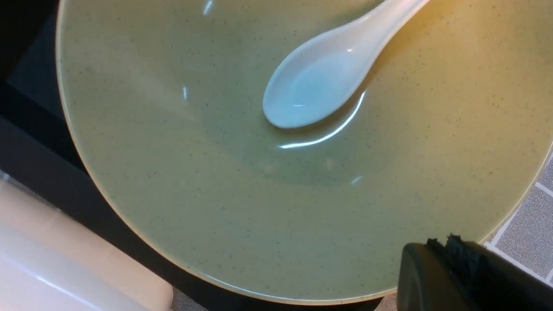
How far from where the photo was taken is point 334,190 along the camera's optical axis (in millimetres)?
241

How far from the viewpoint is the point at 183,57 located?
24.0cm

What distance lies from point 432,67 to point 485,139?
0.162ft

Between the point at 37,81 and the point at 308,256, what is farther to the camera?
the point at 37,81

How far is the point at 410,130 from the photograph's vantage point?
237mm

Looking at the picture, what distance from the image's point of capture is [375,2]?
0.261m

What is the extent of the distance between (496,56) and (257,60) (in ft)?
0.419

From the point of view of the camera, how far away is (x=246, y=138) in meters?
0.255

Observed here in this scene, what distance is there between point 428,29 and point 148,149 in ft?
0.517

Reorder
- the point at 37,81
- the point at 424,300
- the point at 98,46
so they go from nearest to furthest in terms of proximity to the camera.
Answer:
the point at 424,300
the point at 98,46
the point at 37,81

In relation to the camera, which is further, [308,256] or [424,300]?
[308,256]

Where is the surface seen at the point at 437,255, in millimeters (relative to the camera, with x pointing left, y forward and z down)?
(-39, 106, 24)

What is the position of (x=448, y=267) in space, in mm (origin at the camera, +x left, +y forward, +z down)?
(-40, 102, 26)

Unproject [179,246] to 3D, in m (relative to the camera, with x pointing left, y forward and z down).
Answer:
(0.043, 0.193, 0.040)

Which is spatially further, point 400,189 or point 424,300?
point 400,189

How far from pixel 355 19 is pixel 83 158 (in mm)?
172

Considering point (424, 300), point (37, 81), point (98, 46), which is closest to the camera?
point (424, 300)

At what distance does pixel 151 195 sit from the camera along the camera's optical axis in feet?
0.660

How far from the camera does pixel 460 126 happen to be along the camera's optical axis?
221mm

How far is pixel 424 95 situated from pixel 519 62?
47mm

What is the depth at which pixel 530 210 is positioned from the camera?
269 mm

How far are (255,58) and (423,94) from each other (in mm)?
98

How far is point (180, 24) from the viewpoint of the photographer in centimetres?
23.6
